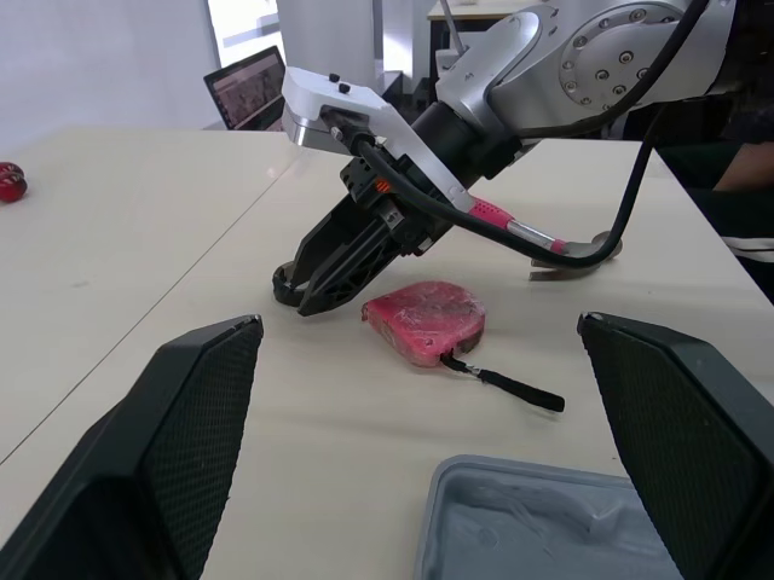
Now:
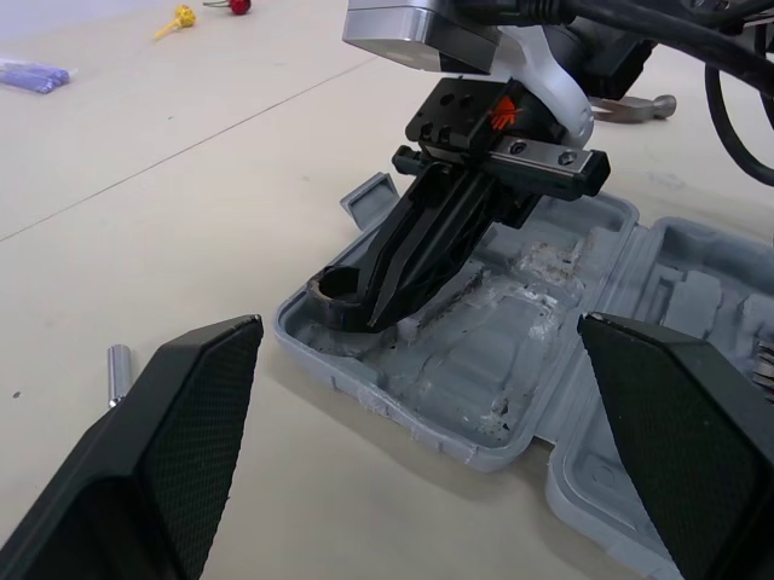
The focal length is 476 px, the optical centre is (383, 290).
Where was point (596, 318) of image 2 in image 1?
on the gripper
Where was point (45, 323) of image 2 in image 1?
out of view
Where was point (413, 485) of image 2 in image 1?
out of view
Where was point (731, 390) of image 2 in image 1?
on the gripper
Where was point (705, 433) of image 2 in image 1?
on the gripper
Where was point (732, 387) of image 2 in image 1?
on the gripper
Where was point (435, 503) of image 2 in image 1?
out of view
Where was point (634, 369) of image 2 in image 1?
on the gripper
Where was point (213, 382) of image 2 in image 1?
on the gripper
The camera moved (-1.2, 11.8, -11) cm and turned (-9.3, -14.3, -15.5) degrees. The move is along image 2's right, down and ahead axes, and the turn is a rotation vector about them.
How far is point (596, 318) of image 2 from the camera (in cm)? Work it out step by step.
In image 1: it moves with the camera, so can't triangulate
Depth: about 9.8 cm
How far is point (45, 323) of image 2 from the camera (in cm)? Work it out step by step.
In image 1: out of view, so can't triangulate
Depth: about 24.3 cm
